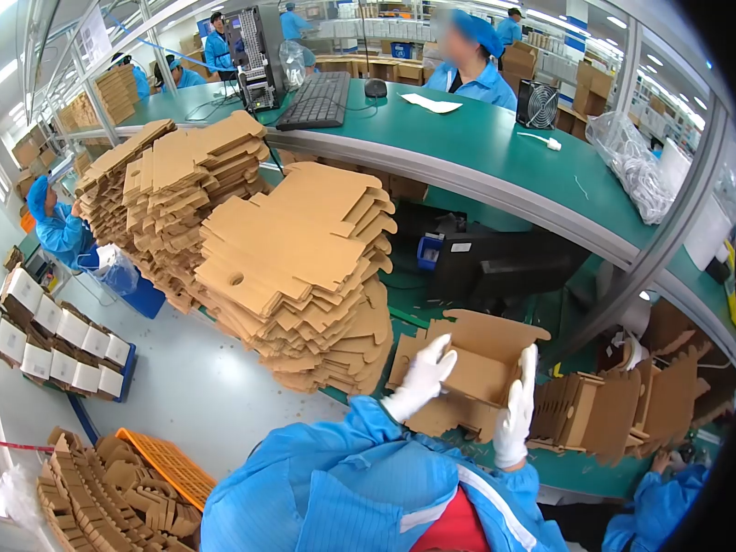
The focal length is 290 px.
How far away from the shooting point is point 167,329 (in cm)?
163.4

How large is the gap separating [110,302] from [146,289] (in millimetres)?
529

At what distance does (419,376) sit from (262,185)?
0.449m

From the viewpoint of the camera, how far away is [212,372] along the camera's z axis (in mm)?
1491

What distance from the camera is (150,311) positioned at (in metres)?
1.639

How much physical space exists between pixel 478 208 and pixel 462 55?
2.157 feet

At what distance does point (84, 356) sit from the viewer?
0.959 metres

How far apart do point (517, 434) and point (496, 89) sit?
1142mm

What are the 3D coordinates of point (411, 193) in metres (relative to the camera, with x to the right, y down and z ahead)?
(0.183, -0.332, 1.123)

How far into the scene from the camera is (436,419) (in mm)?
567

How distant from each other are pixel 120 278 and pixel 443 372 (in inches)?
71.73

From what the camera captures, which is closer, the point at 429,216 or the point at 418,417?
the point at 418,417

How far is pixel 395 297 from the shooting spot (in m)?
0.854

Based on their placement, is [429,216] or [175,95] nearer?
[429,216]

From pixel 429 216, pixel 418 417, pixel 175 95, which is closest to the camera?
pixel 418 417

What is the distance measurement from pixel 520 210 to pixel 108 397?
2.216 metres

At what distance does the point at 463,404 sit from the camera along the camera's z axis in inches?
23.07

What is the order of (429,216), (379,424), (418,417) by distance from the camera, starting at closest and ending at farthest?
(379,424) → (418,417) → (429,216)

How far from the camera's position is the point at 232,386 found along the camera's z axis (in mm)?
1464

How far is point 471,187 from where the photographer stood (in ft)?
1.497

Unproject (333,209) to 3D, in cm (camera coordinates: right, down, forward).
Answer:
(-4.8, -9.3, 38.9)

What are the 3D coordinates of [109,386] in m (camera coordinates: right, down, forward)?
(-1.558, 0.721, 1.107)
